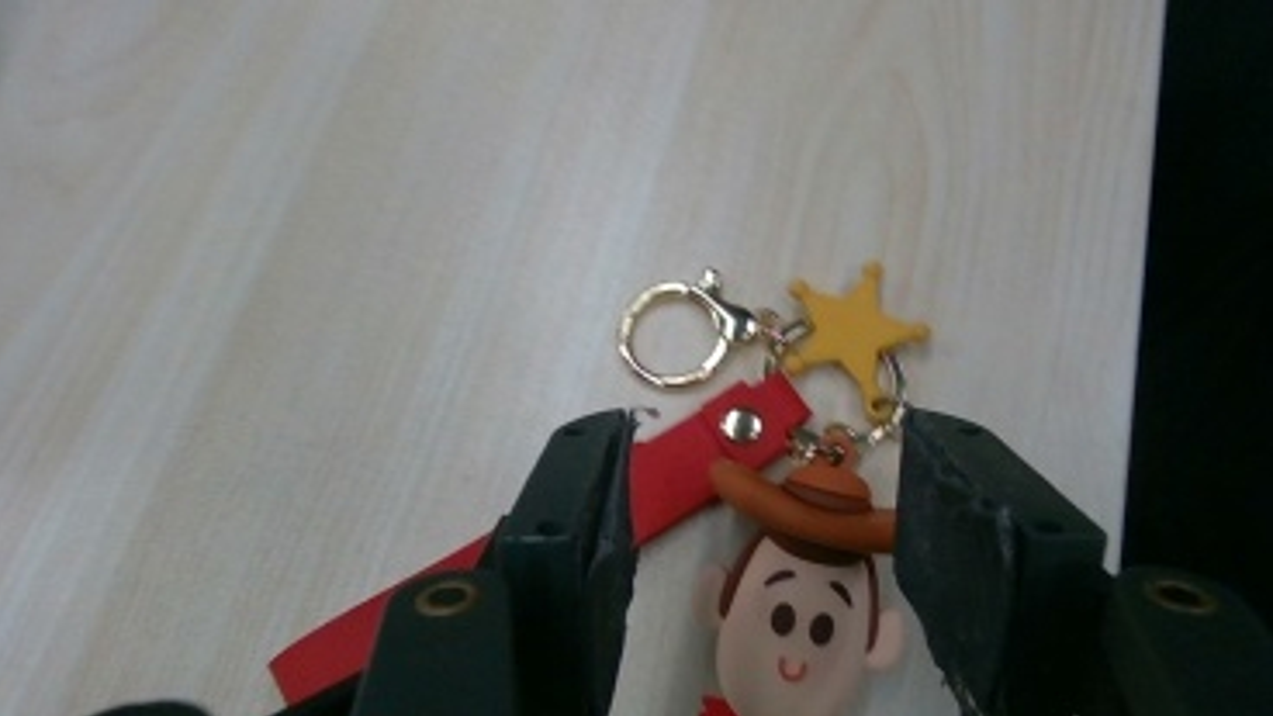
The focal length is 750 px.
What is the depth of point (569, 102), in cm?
18.0
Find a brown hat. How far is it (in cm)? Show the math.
Location: (814, 510)
Endpoints: (793, 537), (813, 460)
Apparent size = sqrt((813 - 793)^2 + (537 - 460)^2) = 80 px
True size: about 1.3 cm
Depth = focal length * true size / apparent size = 750 * 1.3 / 80 = 12.2 cm
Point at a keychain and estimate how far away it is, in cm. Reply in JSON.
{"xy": [793, 613], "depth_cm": 12.1}
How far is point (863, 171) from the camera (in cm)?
17.2
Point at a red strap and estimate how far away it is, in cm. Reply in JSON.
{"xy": [326, 658], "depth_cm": 13.1}
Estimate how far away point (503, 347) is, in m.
0.161
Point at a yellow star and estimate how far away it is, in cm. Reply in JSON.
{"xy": [856, 333], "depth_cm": 15.5}
